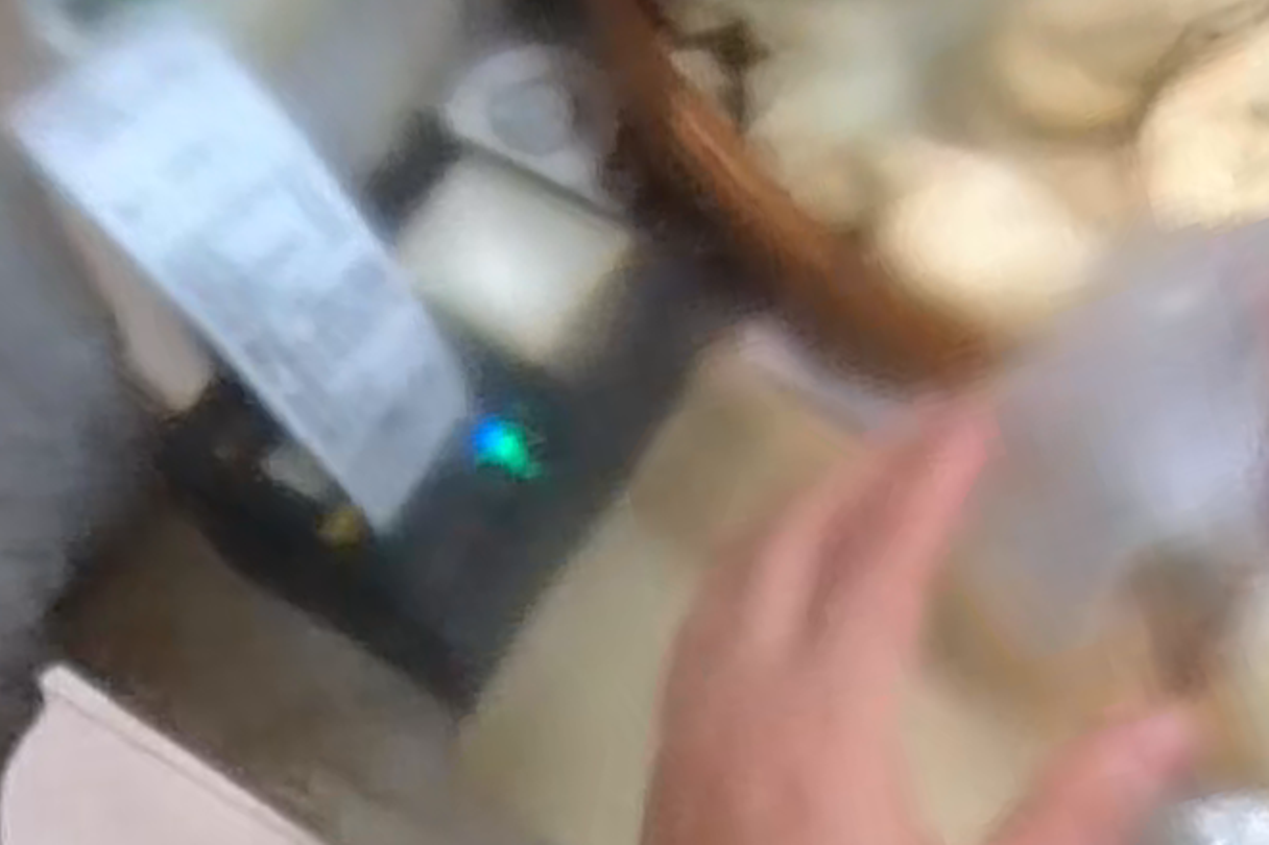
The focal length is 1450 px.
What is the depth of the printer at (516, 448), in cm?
54.6
